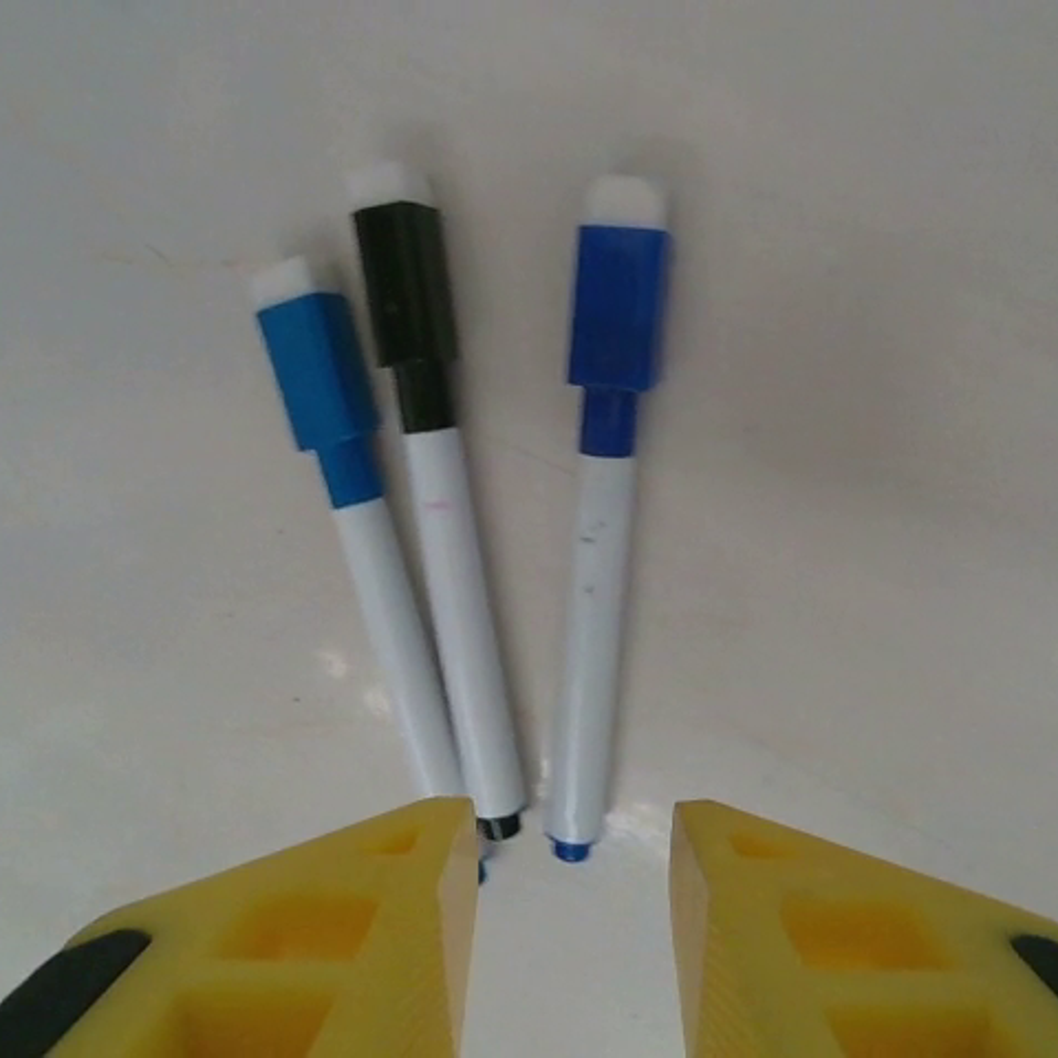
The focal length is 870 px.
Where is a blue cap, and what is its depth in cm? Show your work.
Location: (305, 320)
Edges: (287, 263), (361, 501)
Span in pixels = √((361 - 287)² + (501 - 263)²) = 249 px
True span ≈ 4.0 cm
Distance = focal length × true span / span in pixels = 870 × 4.0 / 249 = 14.0 cm
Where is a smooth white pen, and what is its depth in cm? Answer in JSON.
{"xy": [622, 241], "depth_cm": 12.2}
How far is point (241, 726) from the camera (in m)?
0.171
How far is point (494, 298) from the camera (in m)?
0.139
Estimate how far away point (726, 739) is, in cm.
14.4
